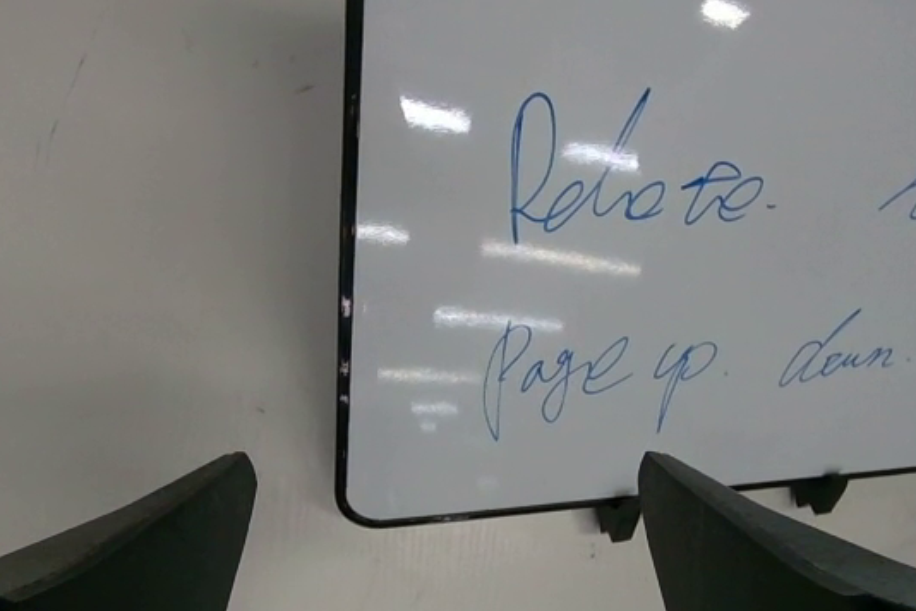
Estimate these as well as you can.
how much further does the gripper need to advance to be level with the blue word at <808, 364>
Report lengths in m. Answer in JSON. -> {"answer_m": 0.157}
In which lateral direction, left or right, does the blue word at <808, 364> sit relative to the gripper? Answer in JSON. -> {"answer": "right"}
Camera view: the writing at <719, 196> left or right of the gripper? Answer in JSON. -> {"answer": "right"}
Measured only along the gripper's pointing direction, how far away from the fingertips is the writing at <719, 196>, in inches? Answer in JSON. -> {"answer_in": 6.5}
